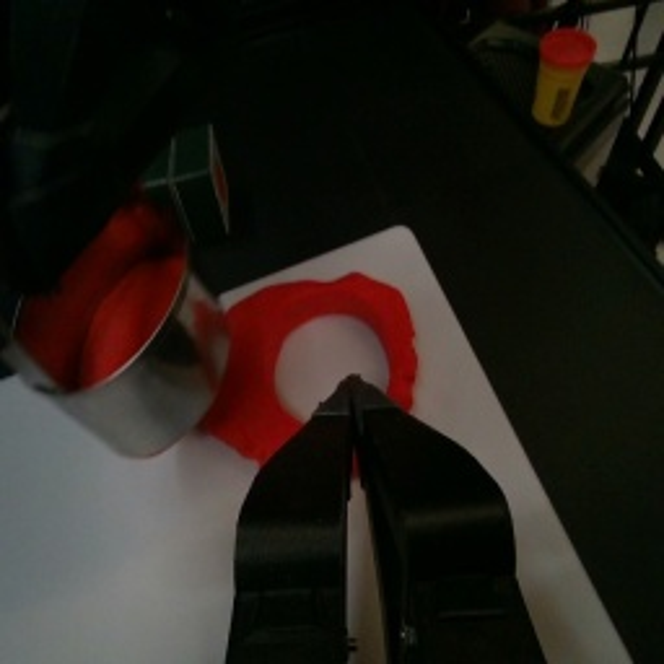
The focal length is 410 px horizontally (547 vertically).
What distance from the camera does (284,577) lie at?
0.070 m

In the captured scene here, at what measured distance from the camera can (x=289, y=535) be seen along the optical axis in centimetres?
7.1

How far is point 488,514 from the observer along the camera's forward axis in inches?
2.83

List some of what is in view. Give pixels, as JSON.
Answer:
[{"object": "yellow pot", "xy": [558, 66]}, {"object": "dough", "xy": [325, 338]}, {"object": "round metal cookie cutter", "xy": [115, 325]}, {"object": "white sheet", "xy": [156, 558]}]

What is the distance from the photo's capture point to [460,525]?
71 mm

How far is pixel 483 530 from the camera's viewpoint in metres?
0.071
